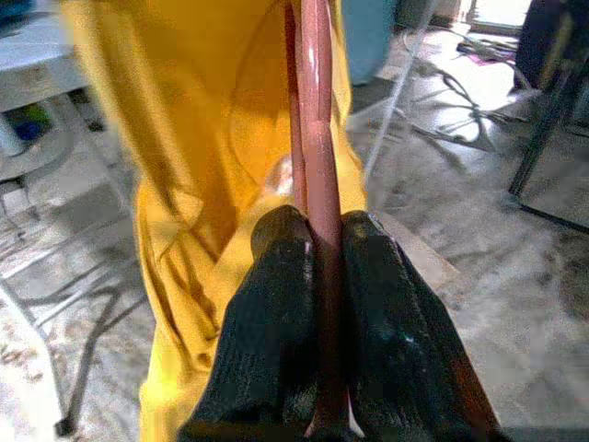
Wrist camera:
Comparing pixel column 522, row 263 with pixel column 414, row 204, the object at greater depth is pixel column 414, row 204.
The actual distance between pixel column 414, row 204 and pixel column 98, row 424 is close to 41.4 in.
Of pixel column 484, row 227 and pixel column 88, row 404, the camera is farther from pixel column 484, row 227.
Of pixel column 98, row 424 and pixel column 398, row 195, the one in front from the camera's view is pixel column 98, row 424.
